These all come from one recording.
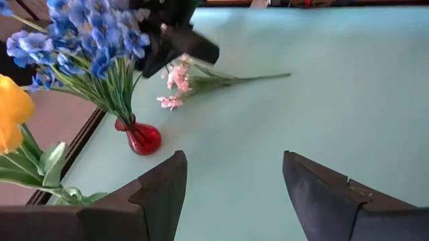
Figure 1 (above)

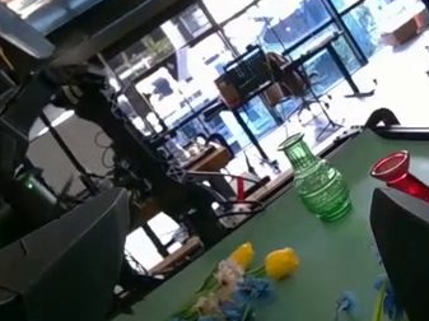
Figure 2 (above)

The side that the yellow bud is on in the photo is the right.
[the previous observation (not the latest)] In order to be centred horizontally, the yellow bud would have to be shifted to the right.
